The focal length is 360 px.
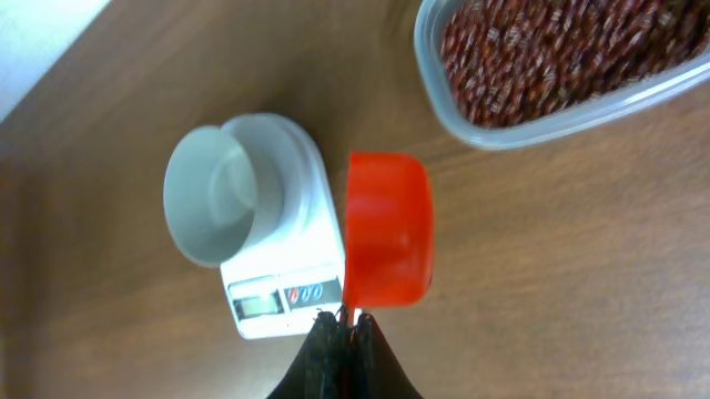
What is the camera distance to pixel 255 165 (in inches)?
11.47

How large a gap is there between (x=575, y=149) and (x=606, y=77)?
0.060 meters

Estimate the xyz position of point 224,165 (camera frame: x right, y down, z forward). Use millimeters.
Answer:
(-127, -33, 359)

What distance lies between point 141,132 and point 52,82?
0.290m

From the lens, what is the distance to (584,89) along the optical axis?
209 millimetres

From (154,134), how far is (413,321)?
0.414 metres

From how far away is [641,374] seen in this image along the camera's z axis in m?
0.235

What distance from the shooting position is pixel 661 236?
0.229m

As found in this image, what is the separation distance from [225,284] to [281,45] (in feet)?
0.863

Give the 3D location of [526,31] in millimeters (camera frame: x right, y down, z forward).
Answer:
(107, -103, 219)

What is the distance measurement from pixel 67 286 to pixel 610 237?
2.540 feet

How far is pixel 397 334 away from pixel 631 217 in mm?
198

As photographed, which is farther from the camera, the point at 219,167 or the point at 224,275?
the point at 224,275

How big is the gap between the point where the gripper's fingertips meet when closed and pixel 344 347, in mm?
16

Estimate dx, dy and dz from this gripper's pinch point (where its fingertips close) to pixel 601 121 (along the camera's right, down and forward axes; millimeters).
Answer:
(134, -76, 96)

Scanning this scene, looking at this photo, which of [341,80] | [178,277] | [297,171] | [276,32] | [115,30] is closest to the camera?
[297,171]

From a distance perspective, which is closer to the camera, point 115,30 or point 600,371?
point 600,371

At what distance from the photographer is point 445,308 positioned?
298 millimetres

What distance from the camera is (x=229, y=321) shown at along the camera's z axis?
422 mm

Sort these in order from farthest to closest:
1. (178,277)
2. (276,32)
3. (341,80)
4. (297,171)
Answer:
(178,277) → (276,32) → (341,80) → (297,171)

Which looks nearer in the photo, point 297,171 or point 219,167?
point 297,171

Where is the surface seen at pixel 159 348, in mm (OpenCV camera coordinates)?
(-264, 205, 489)

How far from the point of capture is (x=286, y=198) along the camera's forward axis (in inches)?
12.86

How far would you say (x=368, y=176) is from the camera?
100mm

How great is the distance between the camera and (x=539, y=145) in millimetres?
262

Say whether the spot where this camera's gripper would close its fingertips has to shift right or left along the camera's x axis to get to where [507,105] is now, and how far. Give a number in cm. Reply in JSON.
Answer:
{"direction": "right", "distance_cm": 9.8}

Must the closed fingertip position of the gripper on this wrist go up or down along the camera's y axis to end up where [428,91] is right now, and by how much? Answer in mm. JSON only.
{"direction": "up", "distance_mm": 104}
